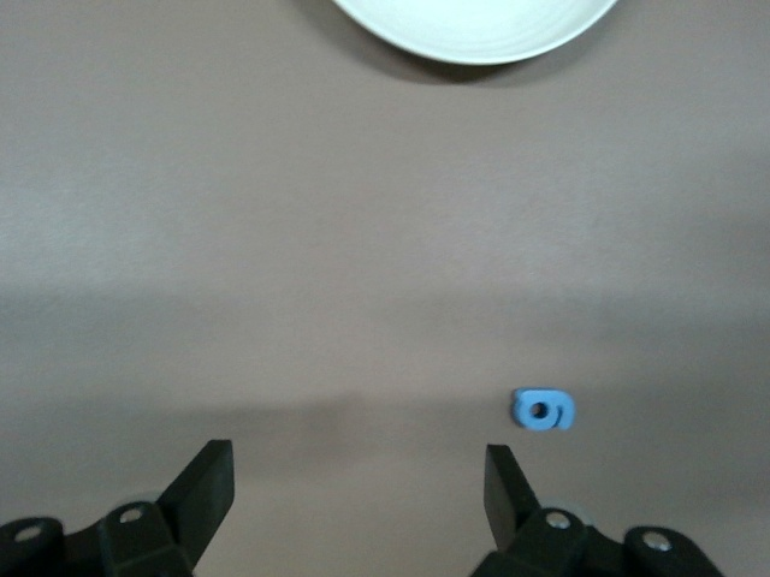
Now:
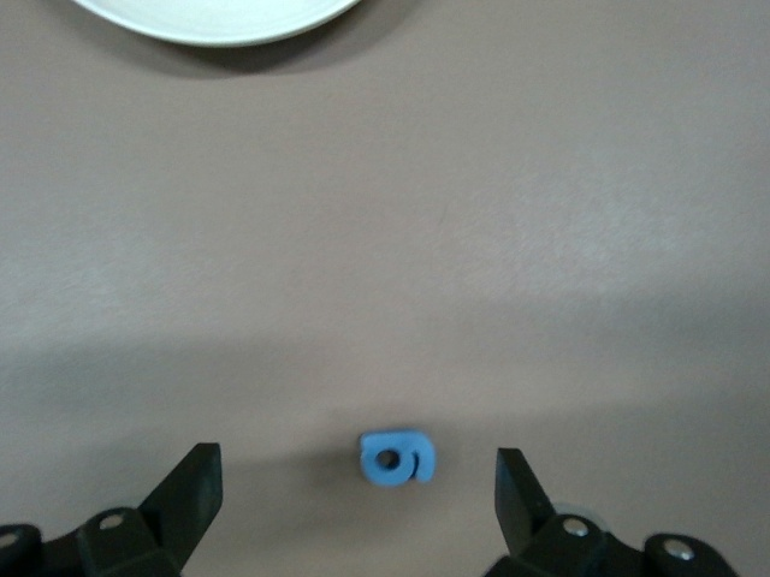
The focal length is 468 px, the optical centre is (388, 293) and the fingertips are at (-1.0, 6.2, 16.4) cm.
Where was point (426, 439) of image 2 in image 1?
[567, 397]
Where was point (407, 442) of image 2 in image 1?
[555, 398]
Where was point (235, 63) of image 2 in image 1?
[442, 71]
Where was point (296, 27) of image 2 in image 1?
[516, 57]
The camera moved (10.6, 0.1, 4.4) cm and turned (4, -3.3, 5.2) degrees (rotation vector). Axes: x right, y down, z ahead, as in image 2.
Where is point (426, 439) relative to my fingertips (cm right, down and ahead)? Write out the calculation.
Same point in image 1: (567, 397)
Lens distortion: small
With the camera's turn undone = (567, 397) rotated by (-4, 3.3, -5.2) degrees = (613, 416)
Parallax in x = 613 - 426 = 187 px
Pixels from centre = 613 - 388 = 225 px
Depth = (focal length × move right - pixels from centre × move ahead) / parallax = (468 × 10.6 - 225 × 4.4) / 187 = (4960.8 - 990) / 187 = 3970.8 / 187 = 21.2 cm
Right of the camera = (x - centre x) × depth / focal length = (426 - 388) × 21.2 / 468 = 1.7 cm
Down from the camera = (y - centre y) × depth / focal length = (439 - 293) × 21.2 / 468 = 6.6 cm
Offset = (right, down, depth) - fingertips = (1.7, 6.6, 21.2) - (-1.0, 6.2, 16.4) = (2.7, 0.4, 4.8) cm
Would the fingertips close on that exact spot? no
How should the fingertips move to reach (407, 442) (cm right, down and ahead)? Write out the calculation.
Same point in image 1: (555, 398)
Lens distortion: small
With the camera's turn undone = (555, 398) rotated by (-4, 3.3, -5.2) degrees = (600, 418)
Parallax in x = 600 - 407 = 193 px
Pixels from centre = 600 - 388 = 212 px
Depth = (focal length × move right - pixels from centre × move ahead) / parallax = (468 × 10.6 - 212 × 4.4) / 193 = (4960.8 - 932.8) / 193 = 4028 / 193 = 20.9 cm
Right of the camera = (x - centre x) × depth / focal length = (407 - 388) × 20.9 / 468 = 0.8 cm
Down from the camera = (y - centre y) × depth / focal length = (442 - 293) × 20.9 / 468 = 6.7 cm
Offset = (right, down, depth) - fingertips = (0.8, 6.7, 20.9) - (-1.0, 6.2, 16.4) = (1.8, 0.5, 4.5) cm
Would the fingertips close on that exact spot? no
